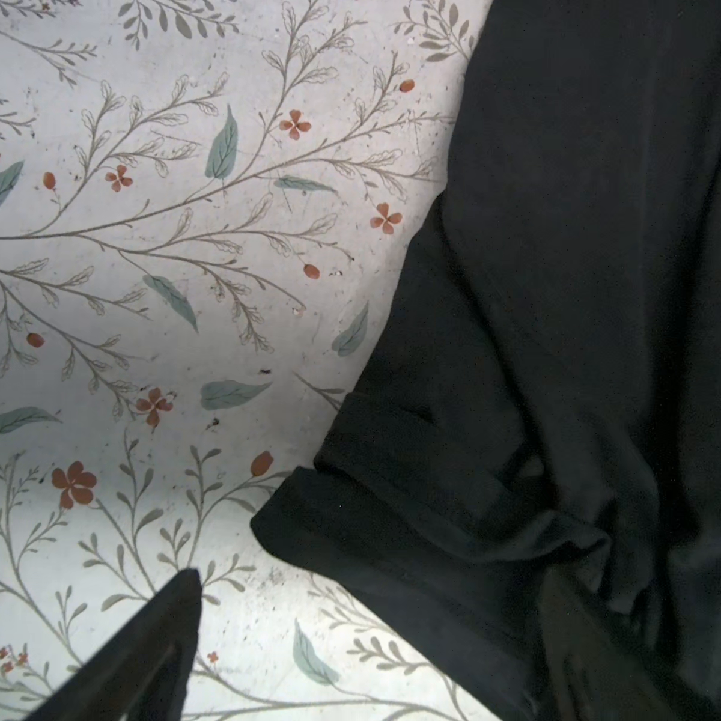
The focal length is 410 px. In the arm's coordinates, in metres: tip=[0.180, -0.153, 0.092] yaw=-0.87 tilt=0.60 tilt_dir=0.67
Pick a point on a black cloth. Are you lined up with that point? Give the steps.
Black cloth: at (623, 404)
Spot straight below the gripper: (361, 513)
Error right in the image ≈ 0.109 m
Error up in the image ≈ 0.043 m
Image right, in the arm's axes = (cos(yaw), sin(yaw)) = (cos(-0.87), sin(-0.87)) = (0.645, -0.764)
Image up, in the arm's axes = (-sin(yaw), cos(yaw)) = (0.764, 0.645)
Move = error right × image right + error up × image up = 0.109 × (0.645, -0.764) + 0.043 × (0.764, 0.645) = (0.103, -0.056) m
Target = tip + move = (0.180, -0.153) + (0.103, -0.056) = (0.283, -0.209) m
Distance to move = √(0.103² + (-0.056)²) = 0.117 m
Lined up (within 0.02 m)? 0.117 ≥ 0.02, so no
